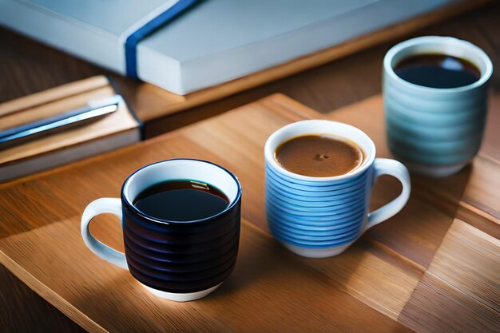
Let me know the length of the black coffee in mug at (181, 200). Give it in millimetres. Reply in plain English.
Somewhere around 69 millimetres.
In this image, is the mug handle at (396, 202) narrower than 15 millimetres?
no
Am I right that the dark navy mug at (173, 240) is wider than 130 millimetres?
no
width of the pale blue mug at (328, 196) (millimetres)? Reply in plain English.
About 100 millimetres, judging by the image.
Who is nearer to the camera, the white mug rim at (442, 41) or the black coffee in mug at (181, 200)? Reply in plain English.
Pretty sure it's the black coffee in mug.
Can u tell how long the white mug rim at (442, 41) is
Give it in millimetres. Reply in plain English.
I make the white mug rim at (442, 41) about 93 millimetres.
